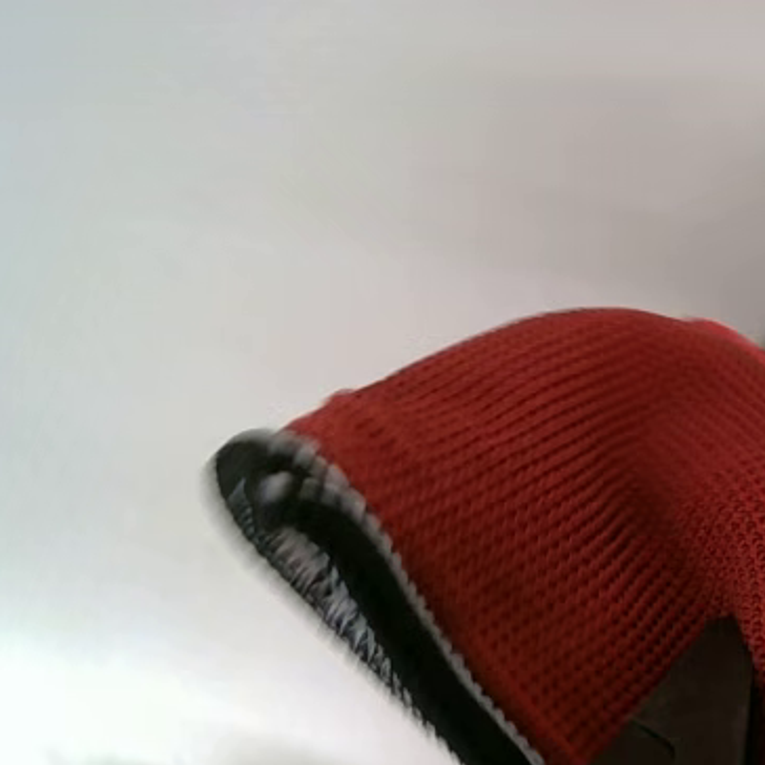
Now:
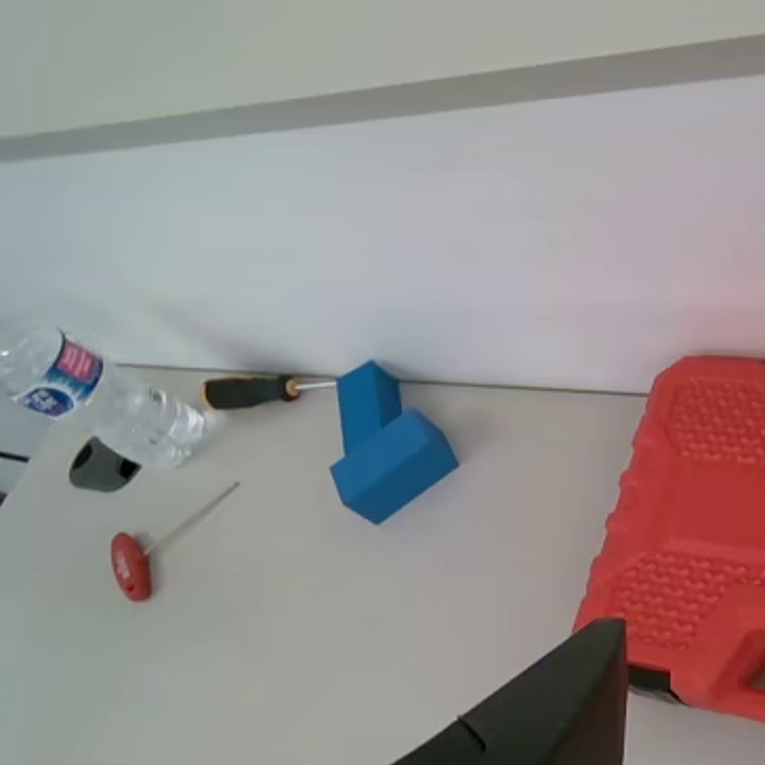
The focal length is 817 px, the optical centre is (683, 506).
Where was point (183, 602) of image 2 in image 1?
out of view
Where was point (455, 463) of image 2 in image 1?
out of view
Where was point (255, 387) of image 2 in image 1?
out of view
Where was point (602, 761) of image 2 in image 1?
on the gripper
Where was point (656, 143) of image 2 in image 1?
out of view
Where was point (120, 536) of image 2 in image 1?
out of view
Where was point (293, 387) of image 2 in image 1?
out of view
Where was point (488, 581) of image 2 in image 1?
out of view
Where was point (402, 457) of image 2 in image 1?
out of view
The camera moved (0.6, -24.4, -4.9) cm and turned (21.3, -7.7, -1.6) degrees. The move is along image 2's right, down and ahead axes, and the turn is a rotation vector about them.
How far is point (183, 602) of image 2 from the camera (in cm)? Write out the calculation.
Same point in image 1: out of view, so can't triangulate
Depth by eye ≈ 65.4 cm
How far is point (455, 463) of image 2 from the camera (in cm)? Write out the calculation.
Same point in image 1: out of view, so can't triangulate
Depth by eye ≈ 61.1 cm
